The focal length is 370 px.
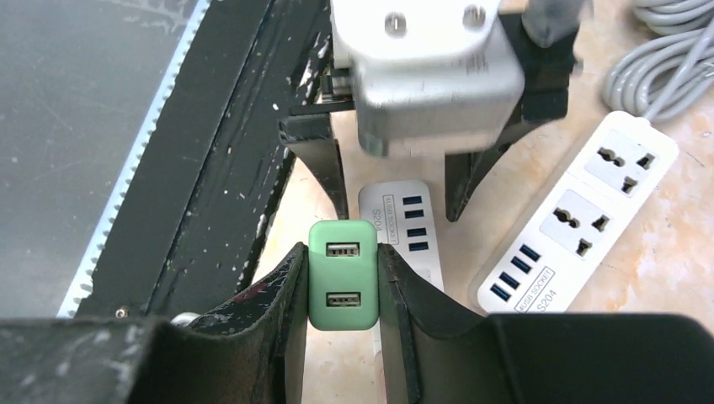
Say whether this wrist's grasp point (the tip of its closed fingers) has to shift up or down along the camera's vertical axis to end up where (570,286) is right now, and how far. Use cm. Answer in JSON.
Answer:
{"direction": "down", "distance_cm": 3.0}

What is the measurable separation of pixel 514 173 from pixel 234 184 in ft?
0.71

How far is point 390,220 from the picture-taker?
242 mm

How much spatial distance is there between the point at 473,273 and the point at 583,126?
14.2cm

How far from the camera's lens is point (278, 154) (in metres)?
0.29

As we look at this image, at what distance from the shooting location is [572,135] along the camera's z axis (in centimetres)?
27.5

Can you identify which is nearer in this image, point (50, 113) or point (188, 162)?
point (188, 162)

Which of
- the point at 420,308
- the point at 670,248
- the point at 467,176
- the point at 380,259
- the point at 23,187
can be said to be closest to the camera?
the point at 420,308

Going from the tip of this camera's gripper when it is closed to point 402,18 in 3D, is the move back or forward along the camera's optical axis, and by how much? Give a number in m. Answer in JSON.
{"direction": "back", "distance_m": 0.049}

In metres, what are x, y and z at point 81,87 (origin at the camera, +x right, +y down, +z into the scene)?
(-0.242, -0.103, 0.315)

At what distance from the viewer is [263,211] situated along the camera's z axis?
28.1 centimetres

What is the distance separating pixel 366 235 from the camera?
0.14 metres

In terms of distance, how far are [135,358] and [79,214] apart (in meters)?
0.33

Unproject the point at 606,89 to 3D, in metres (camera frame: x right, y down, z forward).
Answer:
(0.183, -0.084, 0.264)

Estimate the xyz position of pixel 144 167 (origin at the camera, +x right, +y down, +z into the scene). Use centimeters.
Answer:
(-17.2, -3.0, 29.2)

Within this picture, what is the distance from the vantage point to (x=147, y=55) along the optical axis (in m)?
0.32

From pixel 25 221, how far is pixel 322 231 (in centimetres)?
30.1

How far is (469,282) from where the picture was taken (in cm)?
25.8

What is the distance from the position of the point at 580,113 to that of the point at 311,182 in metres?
0.21

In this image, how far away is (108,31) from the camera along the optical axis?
1.066 feet

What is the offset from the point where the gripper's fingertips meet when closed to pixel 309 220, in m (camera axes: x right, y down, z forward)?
(-0.032, -0.008, 0.129)

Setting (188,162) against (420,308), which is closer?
(420,308)

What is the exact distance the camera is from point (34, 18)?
33.5 centimetres

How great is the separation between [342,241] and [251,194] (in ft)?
0.56

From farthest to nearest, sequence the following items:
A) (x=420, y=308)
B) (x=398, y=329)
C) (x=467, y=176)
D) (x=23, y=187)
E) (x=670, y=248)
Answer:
(x=23, y=187), (x=670, y=248), (x=467, y=176), (x=420, y=308), (x=398, y=329)

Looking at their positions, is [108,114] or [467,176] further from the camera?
[108,114]

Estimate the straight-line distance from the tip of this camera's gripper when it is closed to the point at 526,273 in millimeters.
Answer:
136
